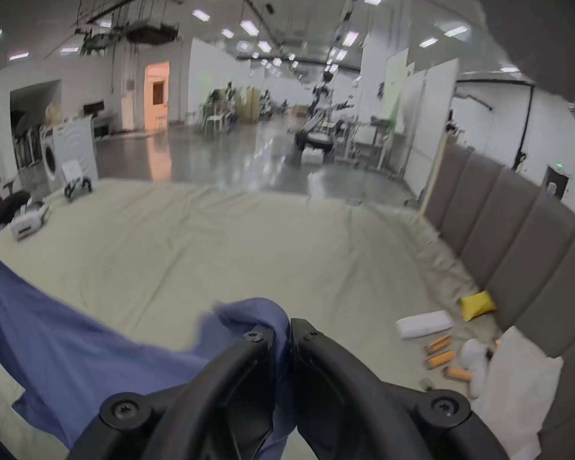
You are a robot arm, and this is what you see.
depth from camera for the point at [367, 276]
about 49.6 cm
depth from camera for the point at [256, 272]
about 48.3 cm
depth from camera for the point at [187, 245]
about 53.5 cm
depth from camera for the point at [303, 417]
about 7.5 cm
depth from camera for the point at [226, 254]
about 52.3 cm
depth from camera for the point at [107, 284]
about 37.5 cm
